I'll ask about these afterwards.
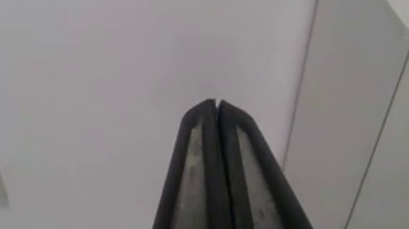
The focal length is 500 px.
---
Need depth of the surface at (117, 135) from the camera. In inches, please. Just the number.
31

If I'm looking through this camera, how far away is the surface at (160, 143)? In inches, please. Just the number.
32

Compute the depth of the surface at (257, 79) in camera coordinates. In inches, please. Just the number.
30

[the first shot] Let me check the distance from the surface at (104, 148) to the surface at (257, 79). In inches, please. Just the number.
11

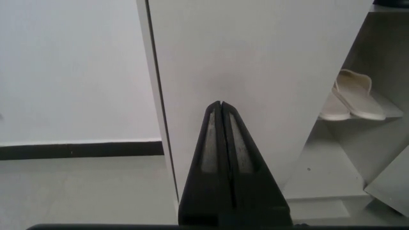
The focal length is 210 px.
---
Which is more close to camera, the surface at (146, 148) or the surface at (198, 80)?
surface at (198, 80)

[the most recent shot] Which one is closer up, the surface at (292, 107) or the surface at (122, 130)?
surface at (292, 107)

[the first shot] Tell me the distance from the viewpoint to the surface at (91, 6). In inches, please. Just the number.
26

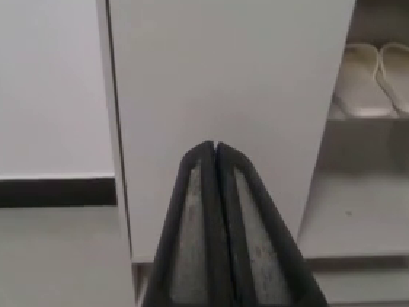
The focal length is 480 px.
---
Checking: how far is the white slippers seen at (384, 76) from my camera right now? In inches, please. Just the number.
26

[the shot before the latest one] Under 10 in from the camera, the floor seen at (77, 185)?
nope

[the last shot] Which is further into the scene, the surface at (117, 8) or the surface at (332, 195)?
surface at (332, 195)

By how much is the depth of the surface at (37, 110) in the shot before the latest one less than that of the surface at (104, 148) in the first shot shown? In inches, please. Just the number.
9

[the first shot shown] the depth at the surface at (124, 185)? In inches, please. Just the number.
34

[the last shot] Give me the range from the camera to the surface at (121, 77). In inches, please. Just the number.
18

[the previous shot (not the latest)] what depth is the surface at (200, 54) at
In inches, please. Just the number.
9

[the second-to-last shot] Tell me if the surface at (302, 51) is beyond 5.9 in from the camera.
yep

